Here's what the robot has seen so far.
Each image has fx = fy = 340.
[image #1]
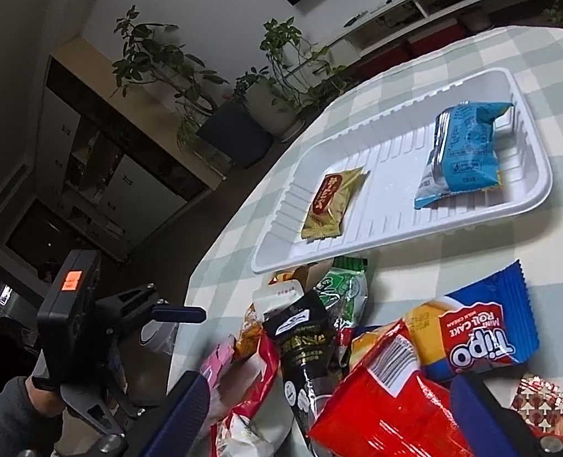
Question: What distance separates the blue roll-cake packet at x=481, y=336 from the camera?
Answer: about 12.5 cm

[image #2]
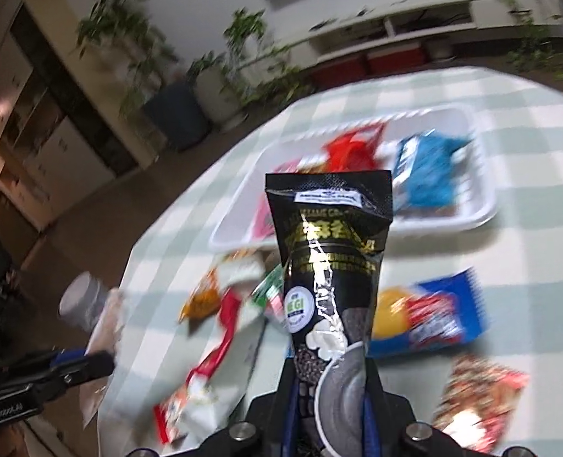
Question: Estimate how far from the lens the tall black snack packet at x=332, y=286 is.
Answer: about 10.3 cm

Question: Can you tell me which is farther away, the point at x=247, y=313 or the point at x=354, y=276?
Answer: the point at x=247, y=313

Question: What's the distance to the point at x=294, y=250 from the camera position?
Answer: about 11.4 cm

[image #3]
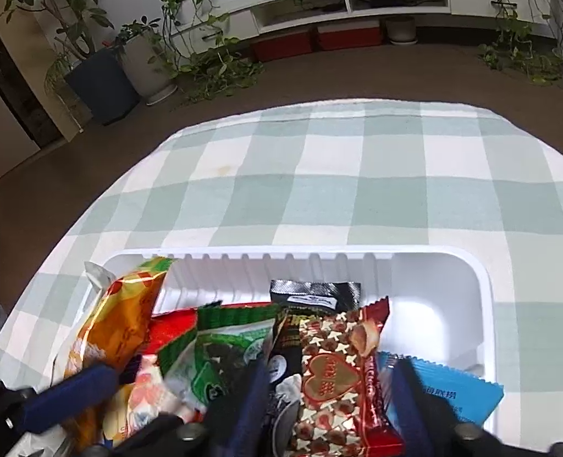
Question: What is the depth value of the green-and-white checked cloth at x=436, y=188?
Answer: about 21.9 cm

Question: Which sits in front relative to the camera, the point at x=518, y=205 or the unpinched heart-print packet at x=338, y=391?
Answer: the unpinched heart-print packet at x=338, y=391

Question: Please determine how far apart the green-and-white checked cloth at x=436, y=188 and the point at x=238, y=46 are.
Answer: about 179.9 cm

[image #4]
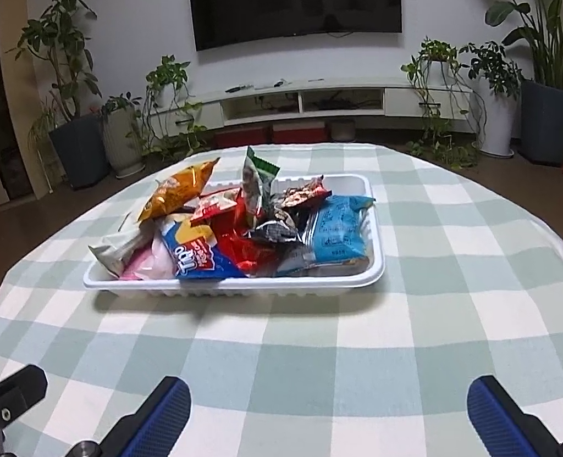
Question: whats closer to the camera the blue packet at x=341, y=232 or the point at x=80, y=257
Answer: the blue packet at x=341, y=232

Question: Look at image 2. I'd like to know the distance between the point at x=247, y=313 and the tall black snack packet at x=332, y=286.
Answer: about 16.6 cm

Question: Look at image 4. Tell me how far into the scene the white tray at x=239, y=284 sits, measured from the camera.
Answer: about 23.9 cm

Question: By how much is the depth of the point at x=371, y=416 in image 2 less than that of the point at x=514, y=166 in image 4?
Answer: 154.4 cm

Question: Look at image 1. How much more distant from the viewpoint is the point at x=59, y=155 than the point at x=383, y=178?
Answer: about 296.2 cm

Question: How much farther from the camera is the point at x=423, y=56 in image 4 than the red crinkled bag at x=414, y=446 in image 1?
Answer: 152.7 cm

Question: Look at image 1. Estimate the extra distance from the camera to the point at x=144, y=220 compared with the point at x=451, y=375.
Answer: about 363.2 cm

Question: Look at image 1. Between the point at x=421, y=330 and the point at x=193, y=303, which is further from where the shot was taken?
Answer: the point at x=193, y=303

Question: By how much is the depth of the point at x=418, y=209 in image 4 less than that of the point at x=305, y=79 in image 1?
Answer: 164.6 cm

